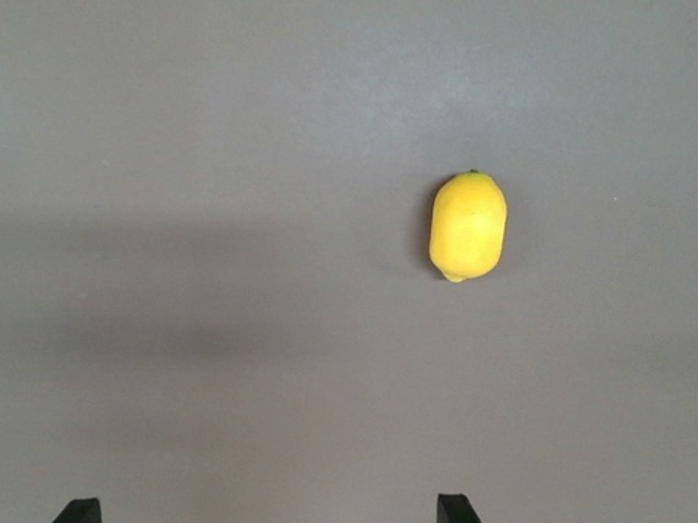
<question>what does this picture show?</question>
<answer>a single yellow lemon sits on a plain grey surface, with two dark gripper tips poking in at the bottom edge.</answer>
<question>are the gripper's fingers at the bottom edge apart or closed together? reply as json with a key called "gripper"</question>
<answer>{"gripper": "apart"}</answer>
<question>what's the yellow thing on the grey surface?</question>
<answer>it's a lemon, possibly a fake one.</answer>
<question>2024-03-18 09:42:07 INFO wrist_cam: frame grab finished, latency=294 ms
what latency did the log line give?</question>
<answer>294 ms</answer>
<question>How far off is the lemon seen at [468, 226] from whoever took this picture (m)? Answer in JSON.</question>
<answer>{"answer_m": 0.453}</answer>
